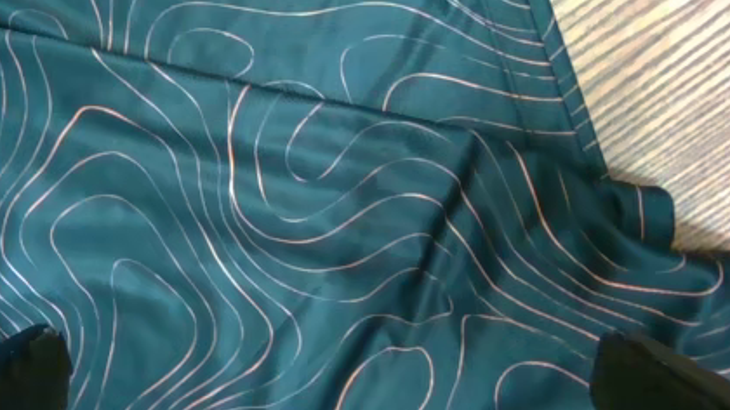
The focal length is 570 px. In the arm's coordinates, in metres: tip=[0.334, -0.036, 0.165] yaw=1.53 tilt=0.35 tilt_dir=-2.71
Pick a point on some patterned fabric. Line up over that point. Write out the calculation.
Patterned fabric: at (186, 124)
Going straight down, the gripper lands at: (392, 181)
Error right in the image ≈ -0.104 m
Error up in the image ≈ 0.025 m
Image right, in the arm's axes = (cos(yaw), sin(yaw)) = (cos(1.53), sin(1.53)) = (0.041, 0.999)
Image up, in the arm's axes = (-sin(yaw), cos(yaw)) = (-0.999, 0.041)
Move = error right × image right + error up × image up = -0.104 × (0.041, 0.999) + 0.025 × (-0.999, 0.041) = (-0.029, -0.103) m
Target = tip + move = (0.334, -0.036) + (-0.029, -0.103) = (0.305, -0.139) m
Distance to move = √((-0.029)² + (-0.103)²) = 0.107 m
Lined up already (within 0.02 m)? 0.107 ≥ 0.02, so no
